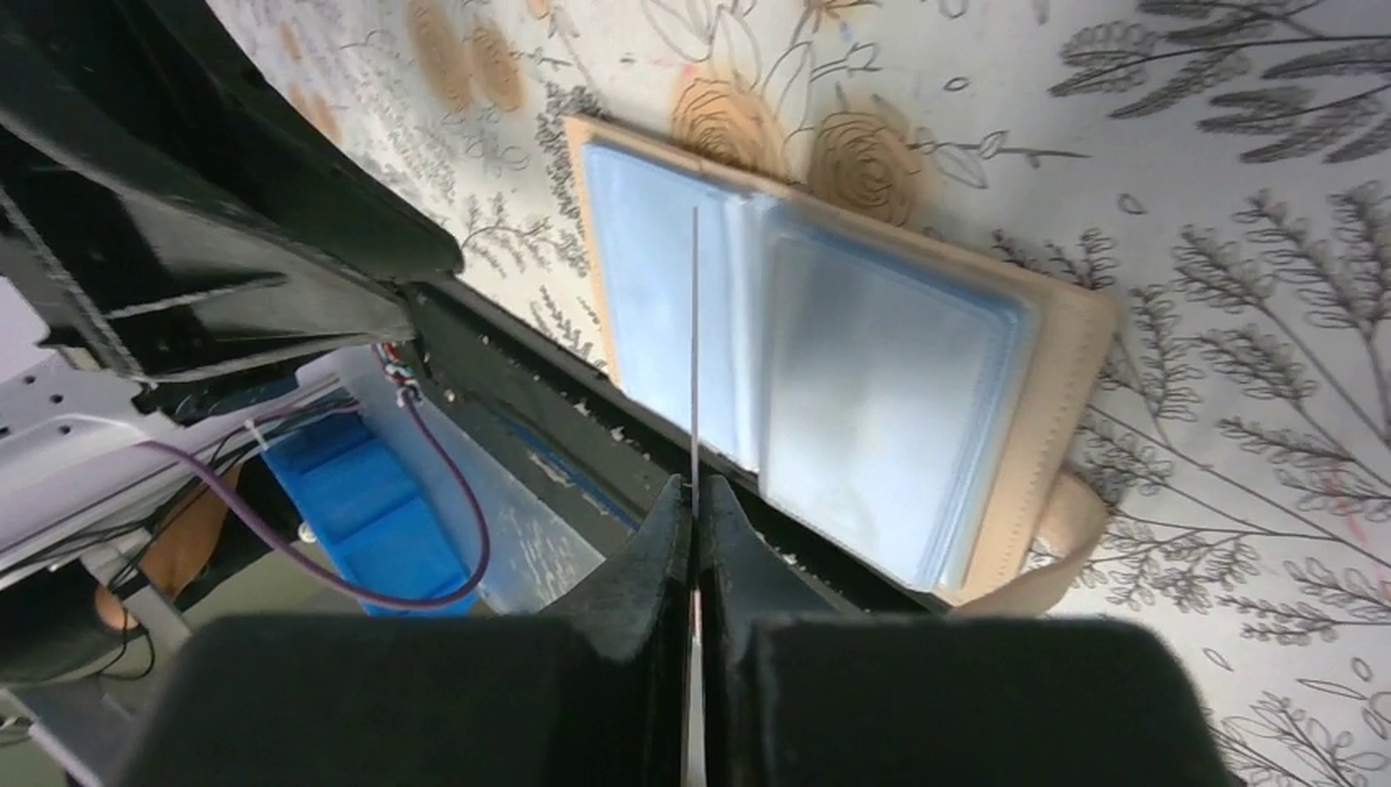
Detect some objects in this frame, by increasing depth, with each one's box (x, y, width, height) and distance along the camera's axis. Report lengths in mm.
- clear plastic case: [758, 208, 279, 382]; 170 mm
- clear plastic case: [581, 144, 195, 327]; 208 mm
- blue plastic bin: [264, 413, 212, 203]; 772 mm

